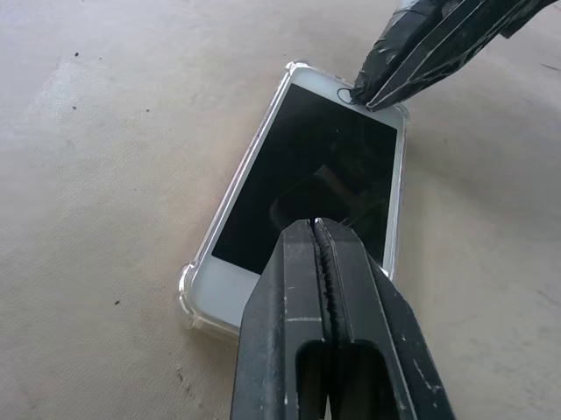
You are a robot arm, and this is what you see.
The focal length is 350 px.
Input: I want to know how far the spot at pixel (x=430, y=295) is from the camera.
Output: around 11.4 centimetres
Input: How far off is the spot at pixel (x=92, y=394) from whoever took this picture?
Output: around 7.8 centimetres
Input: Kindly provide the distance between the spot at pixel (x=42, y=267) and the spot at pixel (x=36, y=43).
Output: around 9.1 centimetres
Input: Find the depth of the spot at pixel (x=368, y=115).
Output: around 14.0 centimetres
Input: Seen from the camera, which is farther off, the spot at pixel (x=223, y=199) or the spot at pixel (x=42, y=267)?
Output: the spot at pixel (x=223, y=199)
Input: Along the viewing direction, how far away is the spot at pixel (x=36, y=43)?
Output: around 12.6 centimetres
